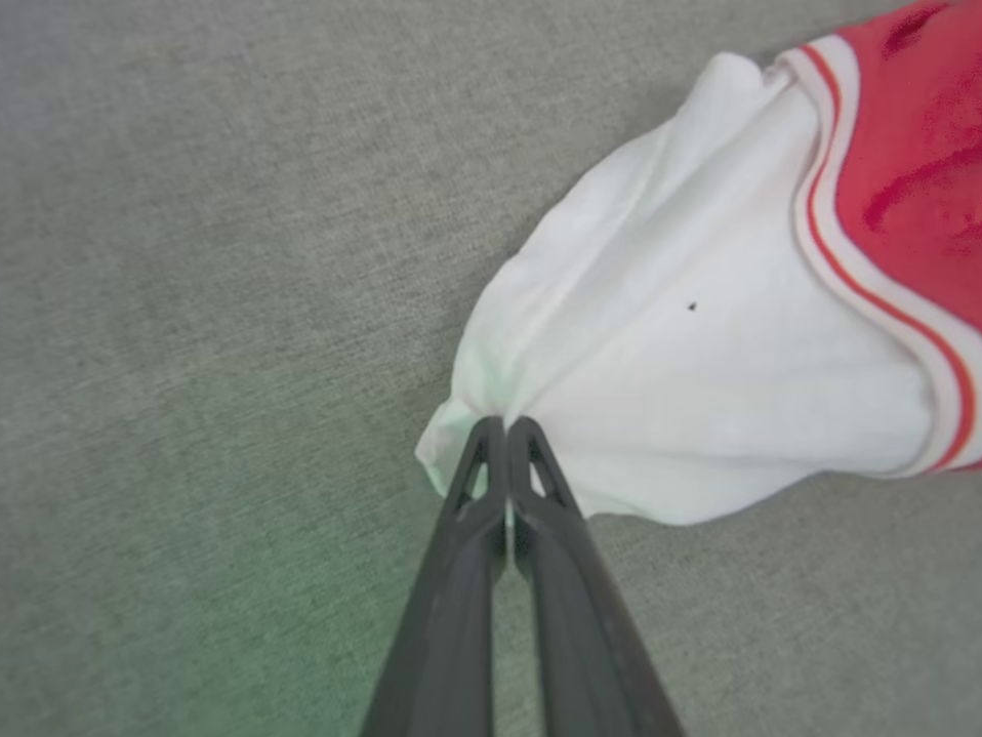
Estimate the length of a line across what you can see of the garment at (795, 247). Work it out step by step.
Actual size ≈ 12.3 cm
Edges: (761, 72), (839, 469)
Apparent size = sqrt((839 - 761)^2 + (469 - 72)^2) = 405 px
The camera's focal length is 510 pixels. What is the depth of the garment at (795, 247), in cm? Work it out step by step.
Distance from the camera = focal length * actual size / apparent size = 510 * 12.3 / 405 = 15.5 cm
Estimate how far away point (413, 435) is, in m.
0.125
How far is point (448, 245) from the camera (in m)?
0.137
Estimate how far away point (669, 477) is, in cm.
12.6
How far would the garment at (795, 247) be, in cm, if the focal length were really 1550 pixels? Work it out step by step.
Distance from the camera = focal length * actual size / apparent size = 1550 * 12.3 / 405 = 47.1 cm
